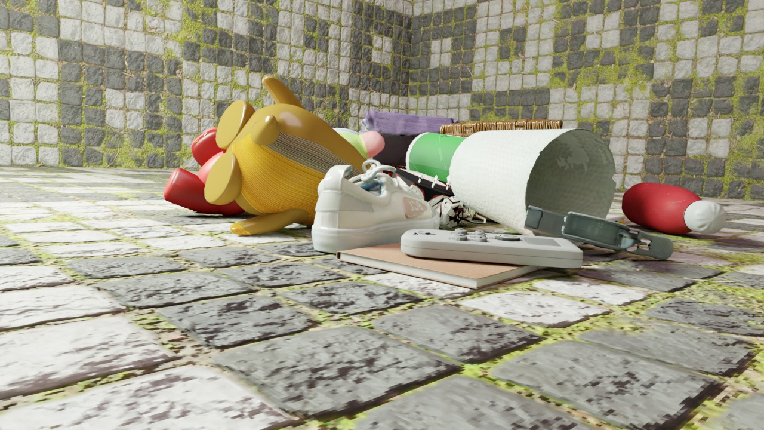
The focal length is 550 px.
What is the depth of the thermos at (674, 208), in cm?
82.2
